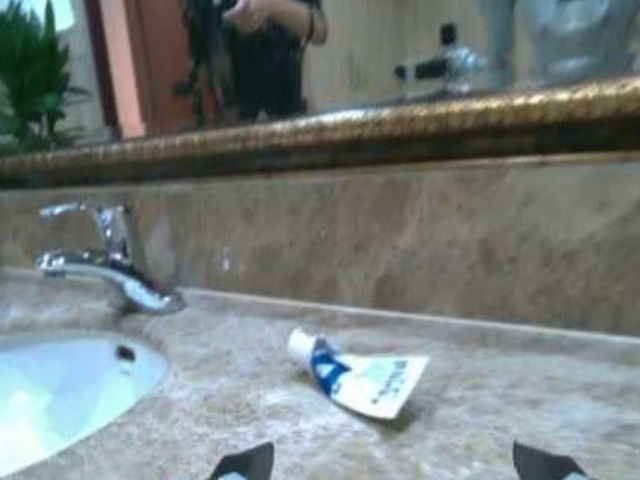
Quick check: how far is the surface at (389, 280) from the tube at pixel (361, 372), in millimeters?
168 mm or so.
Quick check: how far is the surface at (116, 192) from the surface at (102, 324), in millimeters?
198 mm or so.
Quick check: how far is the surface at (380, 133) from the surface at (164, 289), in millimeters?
372 mm or so.
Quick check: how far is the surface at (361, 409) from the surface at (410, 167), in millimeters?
231 mm or so.
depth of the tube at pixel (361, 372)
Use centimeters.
That's 43.3 cm.
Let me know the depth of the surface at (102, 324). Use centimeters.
74.6 cm.
